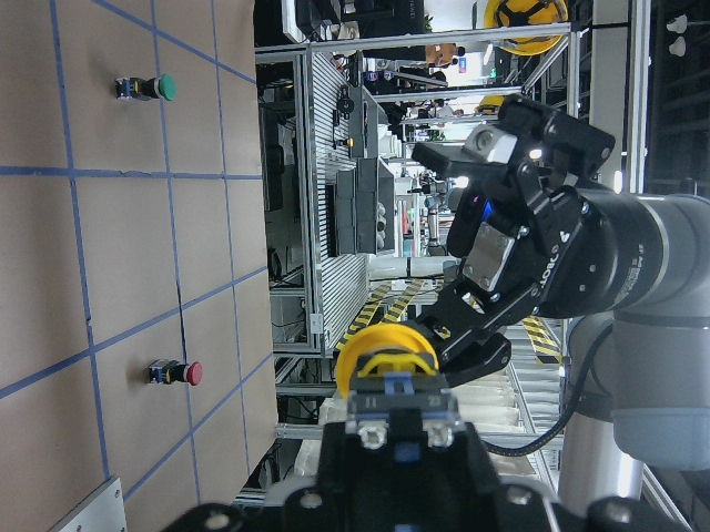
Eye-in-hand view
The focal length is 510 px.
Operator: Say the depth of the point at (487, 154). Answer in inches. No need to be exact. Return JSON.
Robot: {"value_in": 9}
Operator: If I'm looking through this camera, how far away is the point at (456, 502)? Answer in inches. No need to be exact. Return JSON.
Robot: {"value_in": 5}
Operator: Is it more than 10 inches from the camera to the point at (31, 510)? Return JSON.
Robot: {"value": true}
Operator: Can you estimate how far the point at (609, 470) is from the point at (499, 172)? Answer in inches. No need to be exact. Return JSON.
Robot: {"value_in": 15}
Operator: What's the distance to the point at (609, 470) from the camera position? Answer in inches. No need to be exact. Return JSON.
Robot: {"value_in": 19}
